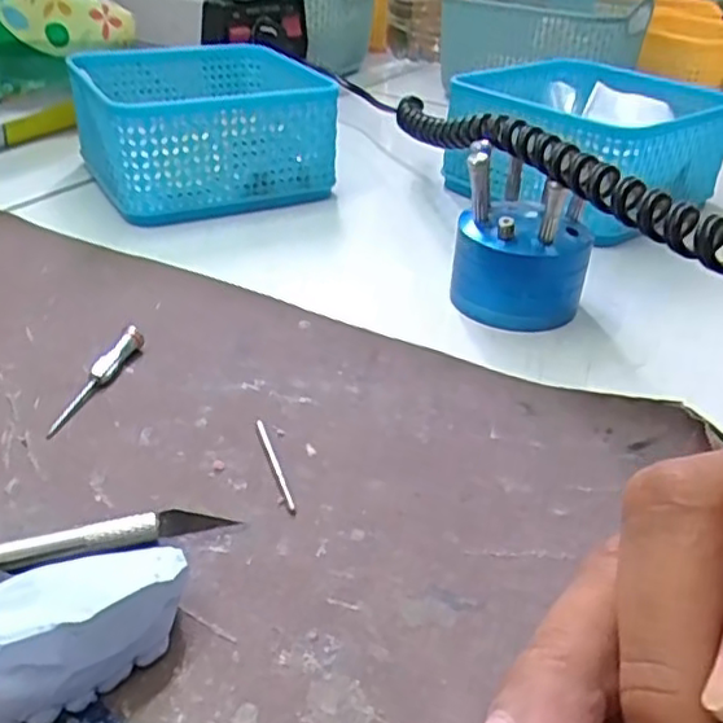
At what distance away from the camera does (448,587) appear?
206mm

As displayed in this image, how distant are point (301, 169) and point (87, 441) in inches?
9.38

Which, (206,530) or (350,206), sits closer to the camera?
(206,530)

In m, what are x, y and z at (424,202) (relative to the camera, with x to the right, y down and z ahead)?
(0.037, -0.094, 0.449)

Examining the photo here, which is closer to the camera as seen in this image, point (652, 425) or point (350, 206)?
point (652, 425)

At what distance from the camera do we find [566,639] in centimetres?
11.2

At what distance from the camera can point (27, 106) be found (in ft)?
1.654

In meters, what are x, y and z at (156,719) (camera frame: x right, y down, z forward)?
(-0.046, 0.080, 0.170)

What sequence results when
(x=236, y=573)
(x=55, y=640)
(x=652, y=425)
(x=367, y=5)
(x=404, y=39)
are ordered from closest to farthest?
(x=55, y=640), (x=236, y=573), (x=652, y=425), (x=367, y=5), (x=404, y=39)

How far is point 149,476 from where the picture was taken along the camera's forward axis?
23.8cm

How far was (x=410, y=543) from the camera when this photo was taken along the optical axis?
0.219 m

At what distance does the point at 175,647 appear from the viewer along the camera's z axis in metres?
0.185

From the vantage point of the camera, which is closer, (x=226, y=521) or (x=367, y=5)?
(x=226, y=521)

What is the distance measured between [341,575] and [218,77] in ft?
1.323

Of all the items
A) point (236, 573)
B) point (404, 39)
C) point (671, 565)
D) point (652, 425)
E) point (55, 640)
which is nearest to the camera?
point (671, 565)

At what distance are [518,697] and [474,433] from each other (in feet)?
0.529

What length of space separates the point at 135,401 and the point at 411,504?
0.352 feet

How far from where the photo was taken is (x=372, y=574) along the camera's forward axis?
208 mm

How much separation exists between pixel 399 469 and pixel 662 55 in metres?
0.543

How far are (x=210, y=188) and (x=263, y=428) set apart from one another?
20.1 centimetres

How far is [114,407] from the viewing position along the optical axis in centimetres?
26.7

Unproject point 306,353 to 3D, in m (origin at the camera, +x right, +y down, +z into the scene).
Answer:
(-0.022, -0.003, 0.302)

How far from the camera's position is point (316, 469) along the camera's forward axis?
24.4 cm
